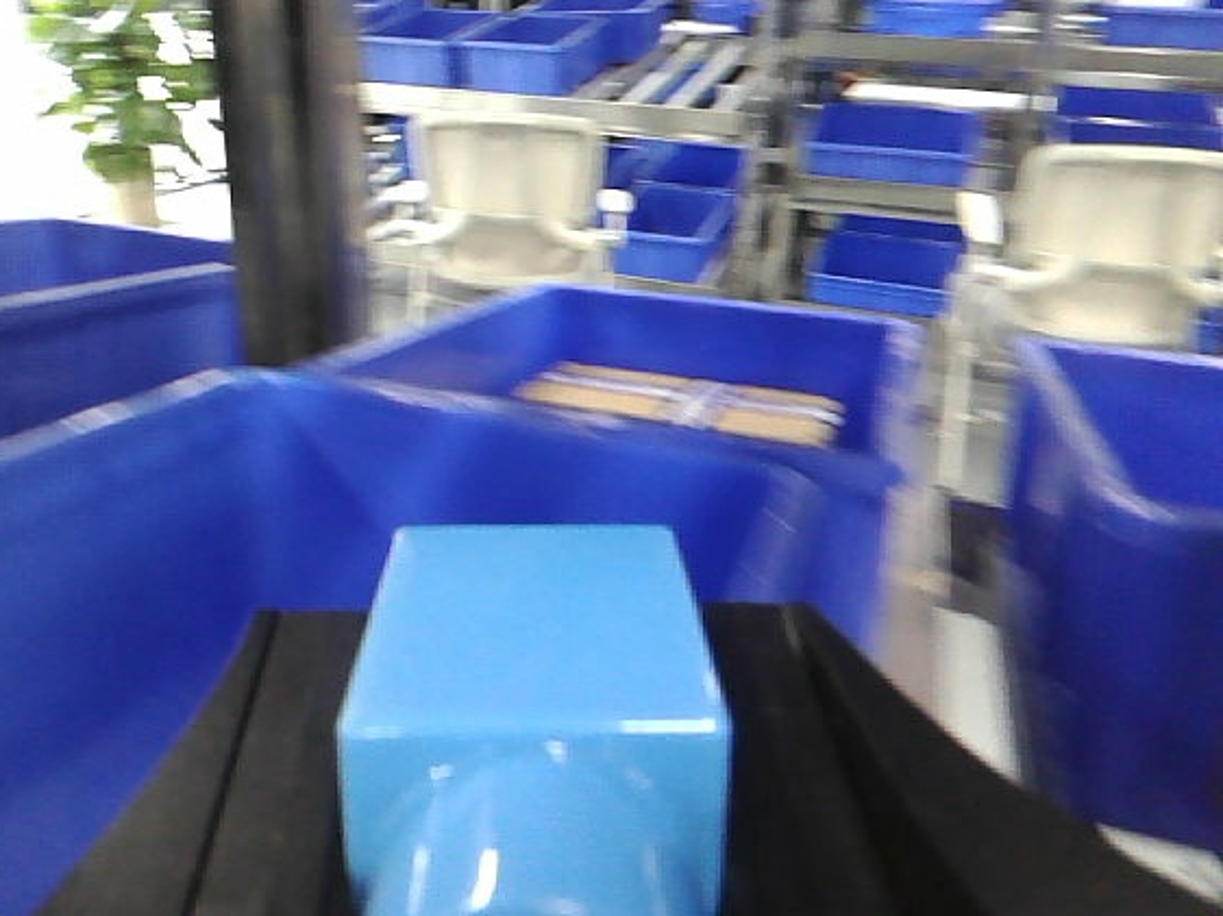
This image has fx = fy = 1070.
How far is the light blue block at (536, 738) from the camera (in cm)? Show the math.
Actual size: about 3.1 cm
Edge pixels: (340, 738), (730, 738)
Size in the image = 730 - 340 = 390 px
Depth = focal length * actual size / size in the image = 1070 * 3.1 / 390 = 8.5 cm
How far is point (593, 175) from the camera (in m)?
2.162
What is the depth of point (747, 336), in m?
0.945
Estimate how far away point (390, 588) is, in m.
0.104
